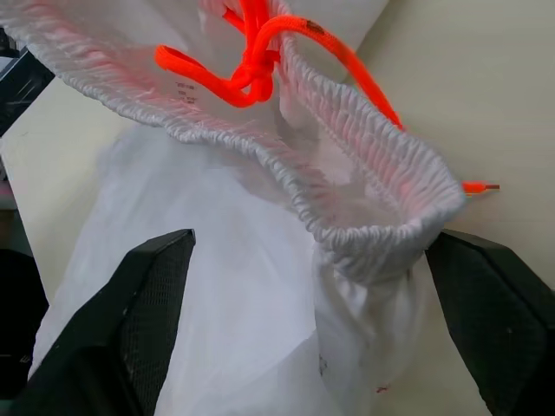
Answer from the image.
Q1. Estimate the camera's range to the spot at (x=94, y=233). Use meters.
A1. Depth: 0.276 meters.

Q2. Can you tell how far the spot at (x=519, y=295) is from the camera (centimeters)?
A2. Estimated at 6.2 centimeters.

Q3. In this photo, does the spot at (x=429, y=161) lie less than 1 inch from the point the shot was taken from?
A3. no

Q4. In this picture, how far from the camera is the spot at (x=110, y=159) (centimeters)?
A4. 31.2 centimeters.

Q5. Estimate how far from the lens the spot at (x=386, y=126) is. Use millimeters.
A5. Looks like 85 millimeters.

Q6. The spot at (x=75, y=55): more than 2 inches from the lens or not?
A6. yes

